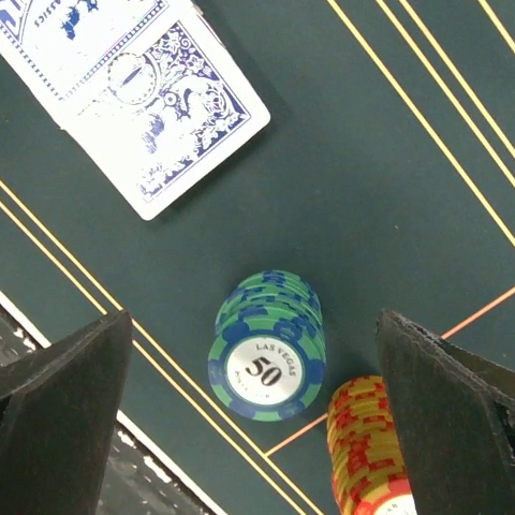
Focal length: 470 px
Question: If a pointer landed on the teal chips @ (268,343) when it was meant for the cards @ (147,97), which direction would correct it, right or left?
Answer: Left

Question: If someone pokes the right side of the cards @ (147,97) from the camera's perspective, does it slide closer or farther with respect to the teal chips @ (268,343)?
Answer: Farther

